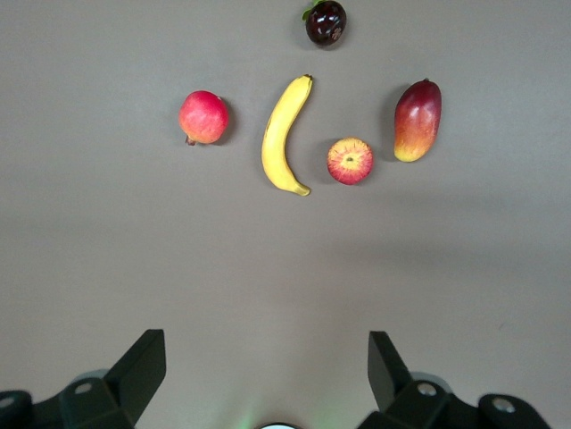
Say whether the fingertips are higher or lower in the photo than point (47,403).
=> Higher.
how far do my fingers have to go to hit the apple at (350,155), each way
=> Right by 10.2 centimeters, up by 12.4 centimeters, forward by 36.7 centimeters.
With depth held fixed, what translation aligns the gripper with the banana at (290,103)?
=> Right by 1.3 centimeters, up by 20.8 centimeters.
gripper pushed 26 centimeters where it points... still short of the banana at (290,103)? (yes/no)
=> Yes.
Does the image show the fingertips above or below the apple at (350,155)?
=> Below.
